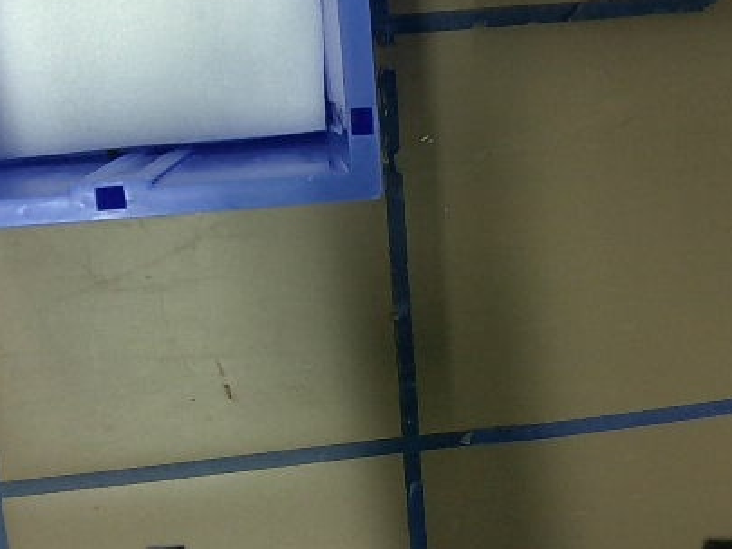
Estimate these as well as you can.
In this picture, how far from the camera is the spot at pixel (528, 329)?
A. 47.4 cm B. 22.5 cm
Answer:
A.
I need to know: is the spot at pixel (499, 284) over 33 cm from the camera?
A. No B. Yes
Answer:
B.
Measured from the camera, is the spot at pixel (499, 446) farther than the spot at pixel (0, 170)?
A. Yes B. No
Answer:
A.
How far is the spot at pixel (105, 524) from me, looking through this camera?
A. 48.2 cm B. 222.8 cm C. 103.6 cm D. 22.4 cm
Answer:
A.
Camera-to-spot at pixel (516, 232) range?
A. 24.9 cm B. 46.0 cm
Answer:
B.
